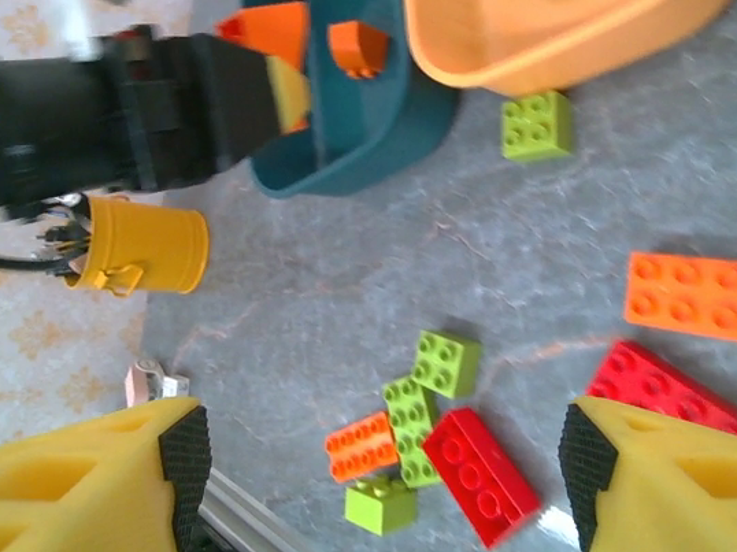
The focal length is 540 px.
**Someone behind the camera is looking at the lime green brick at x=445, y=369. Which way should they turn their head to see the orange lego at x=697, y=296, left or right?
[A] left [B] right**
B

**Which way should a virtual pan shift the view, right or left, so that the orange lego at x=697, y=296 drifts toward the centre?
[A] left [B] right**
B

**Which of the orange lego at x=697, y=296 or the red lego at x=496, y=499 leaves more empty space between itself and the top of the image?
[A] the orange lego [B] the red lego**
B

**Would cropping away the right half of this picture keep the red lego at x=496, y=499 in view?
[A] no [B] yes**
A

